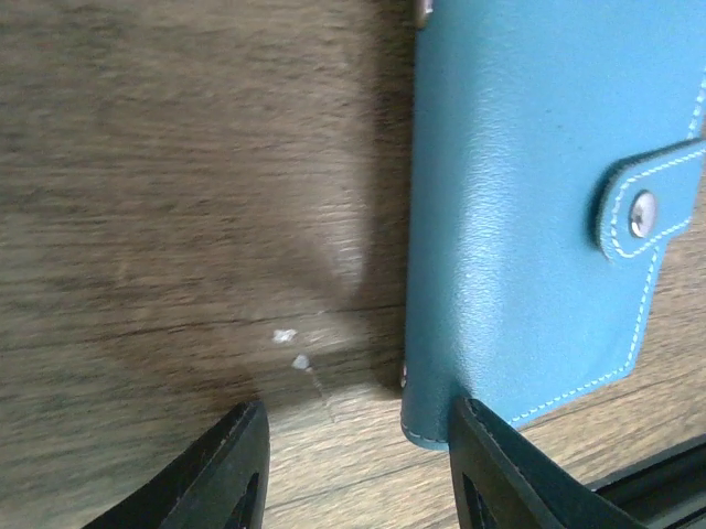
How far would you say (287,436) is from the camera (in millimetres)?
102

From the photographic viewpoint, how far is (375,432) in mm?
113

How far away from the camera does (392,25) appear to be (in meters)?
0.08

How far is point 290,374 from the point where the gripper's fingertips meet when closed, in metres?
0.02

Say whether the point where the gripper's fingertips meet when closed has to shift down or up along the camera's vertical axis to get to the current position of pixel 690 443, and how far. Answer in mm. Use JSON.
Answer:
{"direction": "down", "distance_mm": 46}

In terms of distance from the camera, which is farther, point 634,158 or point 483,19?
point 634,158

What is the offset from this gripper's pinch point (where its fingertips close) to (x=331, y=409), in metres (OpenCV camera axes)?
(-0.007, -0.001, 0.009)

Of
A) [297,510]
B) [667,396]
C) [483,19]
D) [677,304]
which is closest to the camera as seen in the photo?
[483,19]

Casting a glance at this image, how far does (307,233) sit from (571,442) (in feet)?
0.43

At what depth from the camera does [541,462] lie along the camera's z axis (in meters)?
0.06

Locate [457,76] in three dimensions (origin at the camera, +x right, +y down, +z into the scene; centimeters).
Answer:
(1.7, -3.2, 7.2)

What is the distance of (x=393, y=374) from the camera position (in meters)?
0.11

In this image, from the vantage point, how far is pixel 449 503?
5.40 inches

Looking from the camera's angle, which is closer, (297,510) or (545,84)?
(545,84)

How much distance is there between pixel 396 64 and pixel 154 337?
0.07 m

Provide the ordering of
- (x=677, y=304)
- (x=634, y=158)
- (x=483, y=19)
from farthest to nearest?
1. (x=677, y=304)
2. (x=634, y=158)
3. (x=483, y=19)

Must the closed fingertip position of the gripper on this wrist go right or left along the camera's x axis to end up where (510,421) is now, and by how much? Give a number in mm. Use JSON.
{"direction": "right", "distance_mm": 37}

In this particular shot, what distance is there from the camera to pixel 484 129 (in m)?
0.07

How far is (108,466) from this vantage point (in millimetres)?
86

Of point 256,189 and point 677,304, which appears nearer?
point 256,189

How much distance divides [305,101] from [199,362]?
5.4cm

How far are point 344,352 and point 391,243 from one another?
0.090 ft

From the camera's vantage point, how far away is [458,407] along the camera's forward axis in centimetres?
8.9

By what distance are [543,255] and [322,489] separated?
0.265 ft

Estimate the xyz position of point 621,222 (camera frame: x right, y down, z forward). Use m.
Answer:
(0.055, -0.010, 0.089)

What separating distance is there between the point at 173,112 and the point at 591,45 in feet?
0.24

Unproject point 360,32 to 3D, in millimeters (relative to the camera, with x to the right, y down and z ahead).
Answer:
(0, -43, 78)
